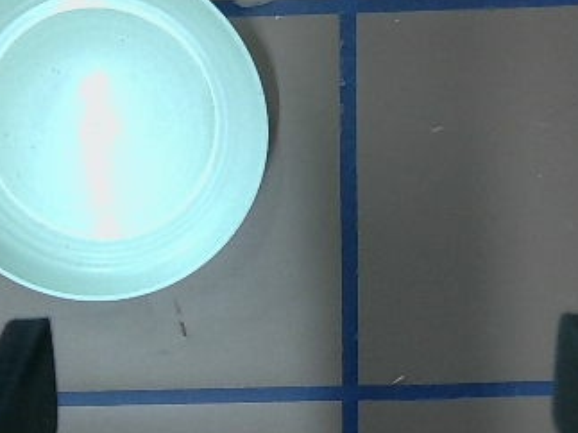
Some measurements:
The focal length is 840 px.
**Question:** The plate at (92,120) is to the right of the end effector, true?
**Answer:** nope

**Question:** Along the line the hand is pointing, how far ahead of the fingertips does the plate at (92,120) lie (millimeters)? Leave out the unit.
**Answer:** 324

